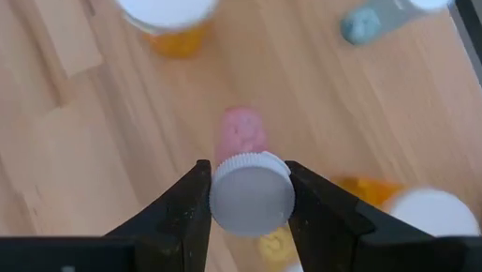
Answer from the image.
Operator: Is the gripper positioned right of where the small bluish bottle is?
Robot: Nope.
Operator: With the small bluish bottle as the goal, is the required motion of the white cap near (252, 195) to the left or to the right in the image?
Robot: Right.
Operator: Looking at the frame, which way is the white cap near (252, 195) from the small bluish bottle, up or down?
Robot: Down.
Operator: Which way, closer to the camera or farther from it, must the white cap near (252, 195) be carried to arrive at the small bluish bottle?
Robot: Farther.
